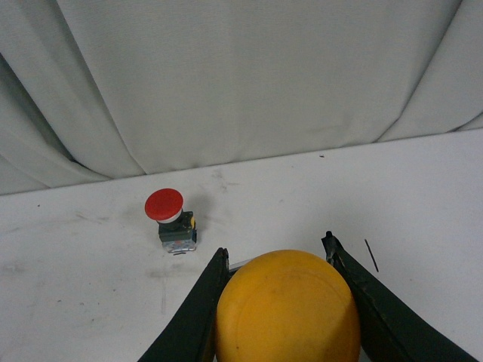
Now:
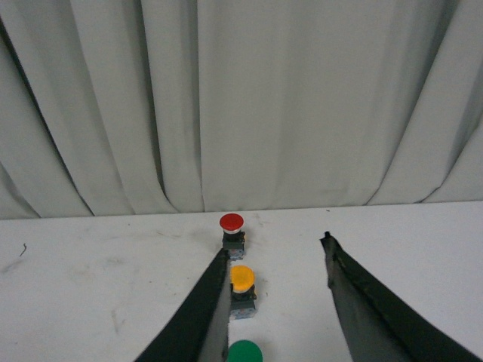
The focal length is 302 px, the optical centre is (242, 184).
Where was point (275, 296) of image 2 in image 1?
hidden
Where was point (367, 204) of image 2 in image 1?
[379, 139]
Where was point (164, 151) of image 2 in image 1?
[35, 97]
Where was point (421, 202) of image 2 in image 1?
[460, 129]
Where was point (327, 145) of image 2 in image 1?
[316, 56]
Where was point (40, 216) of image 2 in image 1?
out of view
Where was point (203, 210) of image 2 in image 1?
[142, 172]
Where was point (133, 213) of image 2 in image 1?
[46, 186]
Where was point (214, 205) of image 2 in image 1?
[155, 165]
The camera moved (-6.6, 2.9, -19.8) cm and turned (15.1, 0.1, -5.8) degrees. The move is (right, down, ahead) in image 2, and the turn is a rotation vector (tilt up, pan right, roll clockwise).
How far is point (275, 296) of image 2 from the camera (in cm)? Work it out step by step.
Match in image 1: hidden, so can't triangulate
Estimated depth ≈ 44.7 cm
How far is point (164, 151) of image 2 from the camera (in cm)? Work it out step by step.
Match in image 1: (35, 97)
Lens distortion: small
With the camera's turn undone = (35, 97) rotated by (-15.1, -0.1, 5.8) degrees = (50, 159)
Parallax in x = 50 − 164 = -114 px
Pixels from centre = 50 − 242 = -192 px
Depth = (focal length × move right − pixels from centre × move ahead) / parallax = (302 × (-6.6) − (-192) × (-19.8)) / (-114) = (-1993.2 − 3801.6) / (-114) = -5794.8 / (-114) = 50.8 cm
